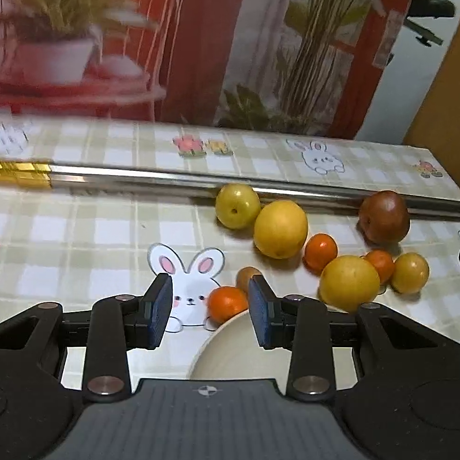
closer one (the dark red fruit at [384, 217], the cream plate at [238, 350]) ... the cream plate
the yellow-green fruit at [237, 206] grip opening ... 1.9 in
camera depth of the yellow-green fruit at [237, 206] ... 13.7 in
